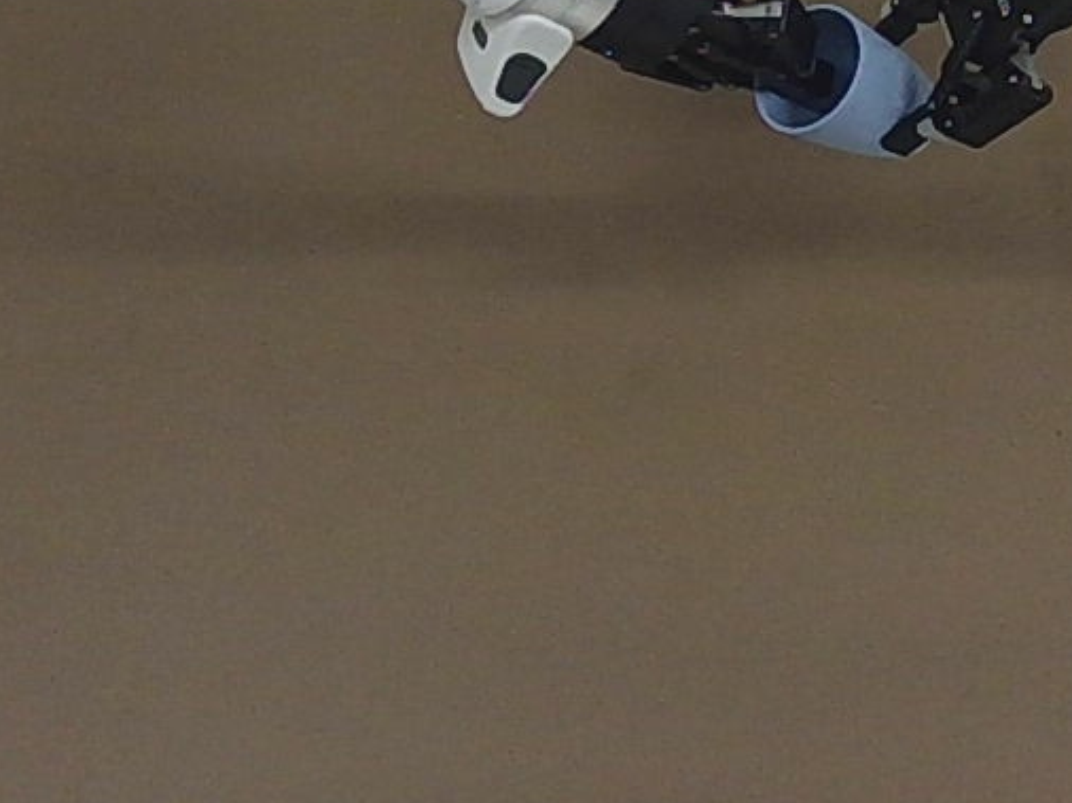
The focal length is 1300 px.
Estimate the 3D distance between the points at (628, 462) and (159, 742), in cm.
35.5
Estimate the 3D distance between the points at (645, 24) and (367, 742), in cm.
49.5
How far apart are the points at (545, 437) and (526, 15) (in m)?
0.40
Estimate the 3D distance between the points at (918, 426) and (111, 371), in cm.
60.8
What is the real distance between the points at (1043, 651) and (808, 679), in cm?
16.1
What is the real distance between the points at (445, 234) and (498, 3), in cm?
44.1
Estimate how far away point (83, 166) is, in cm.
109.8
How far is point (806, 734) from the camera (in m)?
0.84
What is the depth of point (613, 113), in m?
1.14
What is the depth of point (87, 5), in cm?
120.8
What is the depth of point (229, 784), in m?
0.82
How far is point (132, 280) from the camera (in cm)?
103.0
